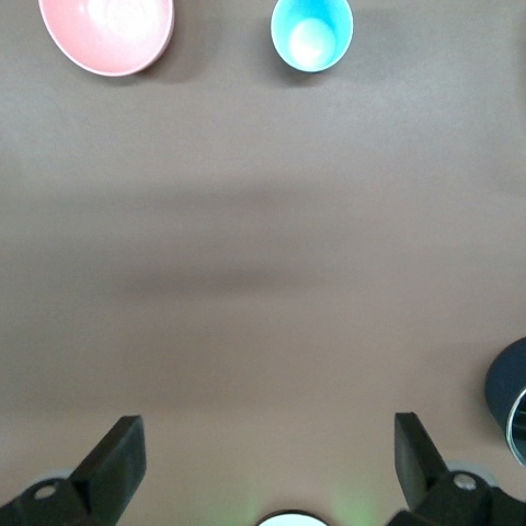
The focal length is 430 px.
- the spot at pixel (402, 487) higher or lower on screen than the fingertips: lower
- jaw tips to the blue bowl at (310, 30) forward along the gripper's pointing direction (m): 0.33
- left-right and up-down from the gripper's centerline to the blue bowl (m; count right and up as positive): +0.03, +0.28
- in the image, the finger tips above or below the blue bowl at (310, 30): below
